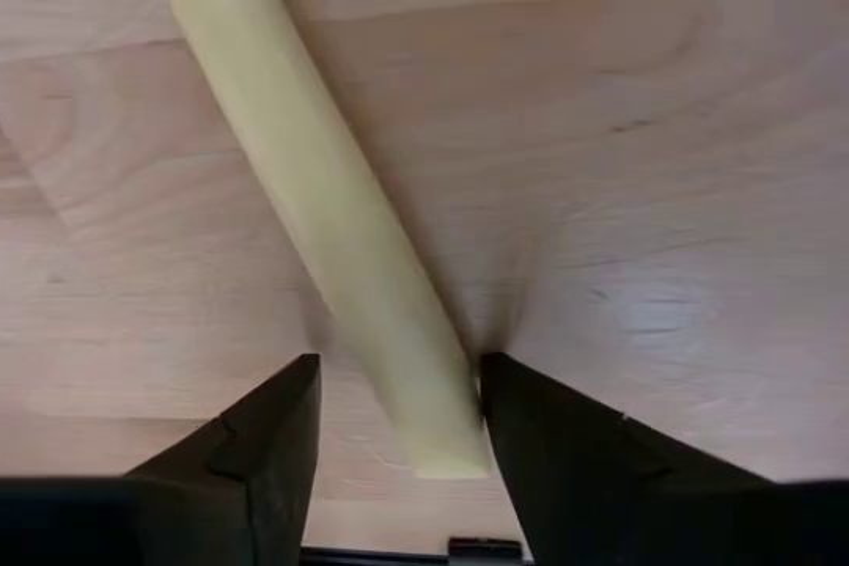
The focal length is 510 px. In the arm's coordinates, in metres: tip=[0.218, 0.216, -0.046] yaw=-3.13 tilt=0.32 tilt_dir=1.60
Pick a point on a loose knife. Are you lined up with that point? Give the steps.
Loose knife: at (341, 253)
Spot straight below the gripper: (400, 372)
Gap right in the image: about -0.012 m
Gap up in the image: about 0.030 m
Image right, in the arm's axes = (cos(yaw), sin(yaw)) = (cos(-3.13), sin(-3.13)) = (-1.000, -0.012)
Image up, in the arm's axes = (-sin(yaw), cos(yaw)) = (0.012, -1.000)
Move = gap right * image right + gap up * image up = -0.012 * (-1.000, -0.012) + 0.030 * (0.012, -1.000) = (0.012, -0.030) m
New position = tip + move = (0.218, 0.216) + (0.012, -0.030) = (0.230, 0.186) m
Distance to move = sqrt(0.012^2 + (-0.030)^2) = 0.032 m
Lined up (within 0.02 m)? 0.032 >= 0.02, so no
